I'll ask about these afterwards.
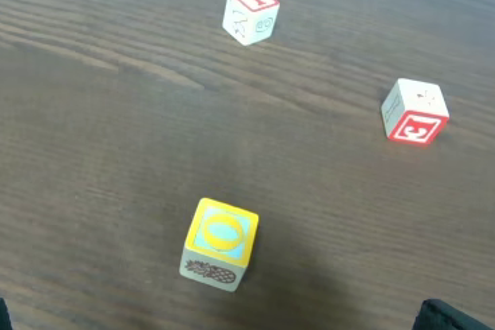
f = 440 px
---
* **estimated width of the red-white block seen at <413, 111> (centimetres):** 5
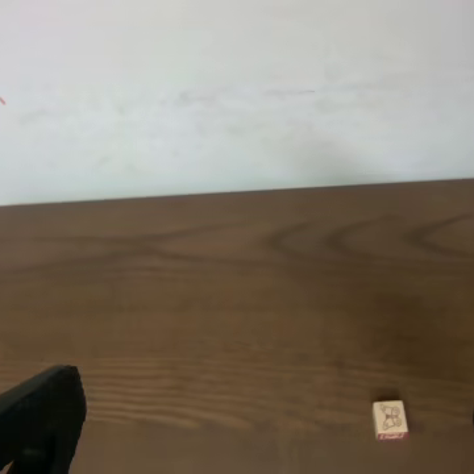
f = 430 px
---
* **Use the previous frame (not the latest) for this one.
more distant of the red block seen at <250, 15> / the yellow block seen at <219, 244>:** red block
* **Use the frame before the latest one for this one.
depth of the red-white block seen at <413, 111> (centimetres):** 28
